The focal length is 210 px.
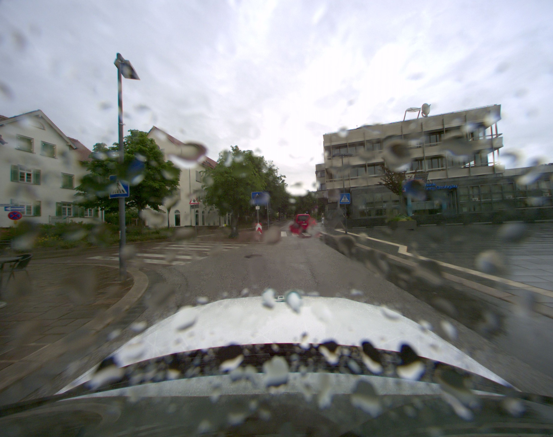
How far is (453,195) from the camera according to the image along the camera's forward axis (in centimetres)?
2493

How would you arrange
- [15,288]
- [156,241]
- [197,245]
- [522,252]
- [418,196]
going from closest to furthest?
[15,288] → [522,252] → [197,245] → [156,241] → [418,196]

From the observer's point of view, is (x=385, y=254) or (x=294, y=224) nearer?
(x=385, y=254)

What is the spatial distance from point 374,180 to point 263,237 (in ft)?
73.0

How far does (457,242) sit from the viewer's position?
9281 millimetres

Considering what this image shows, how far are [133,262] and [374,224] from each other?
1966 centimetres

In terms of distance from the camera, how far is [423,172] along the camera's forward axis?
26.6 metres

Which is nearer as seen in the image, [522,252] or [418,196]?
[522,252]

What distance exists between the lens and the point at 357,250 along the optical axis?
30.1 ft

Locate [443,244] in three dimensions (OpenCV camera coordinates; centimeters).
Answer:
(721, 118, 918)

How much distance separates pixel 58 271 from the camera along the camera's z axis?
21.7ft

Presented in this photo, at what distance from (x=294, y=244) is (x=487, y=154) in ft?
107

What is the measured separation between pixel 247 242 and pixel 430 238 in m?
10.6

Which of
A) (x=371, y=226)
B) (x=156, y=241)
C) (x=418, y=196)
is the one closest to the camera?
(x=156, y=241)

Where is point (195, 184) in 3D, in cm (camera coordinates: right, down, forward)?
(-1302, -497, 3169)

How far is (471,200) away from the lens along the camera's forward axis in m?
23.8

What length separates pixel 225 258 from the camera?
8.20 meters

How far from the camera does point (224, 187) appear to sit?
57.8 ft

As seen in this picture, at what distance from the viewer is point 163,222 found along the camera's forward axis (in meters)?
30.6

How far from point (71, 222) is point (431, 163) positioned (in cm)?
4569

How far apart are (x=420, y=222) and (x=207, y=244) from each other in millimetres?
18941

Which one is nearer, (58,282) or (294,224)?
(58,282)

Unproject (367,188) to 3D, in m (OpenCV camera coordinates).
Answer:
(12.97, -4.31, 30.89)
